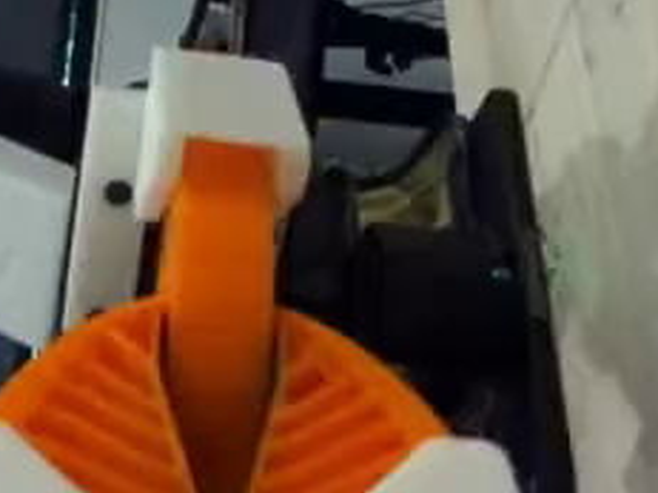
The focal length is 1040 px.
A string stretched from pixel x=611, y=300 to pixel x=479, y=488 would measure 10 in.
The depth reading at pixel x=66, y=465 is 6 in.
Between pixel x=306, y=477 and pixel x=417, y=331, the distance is 11 in.
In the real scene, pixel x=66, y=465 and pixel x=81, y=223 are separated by 5 in, point to point.
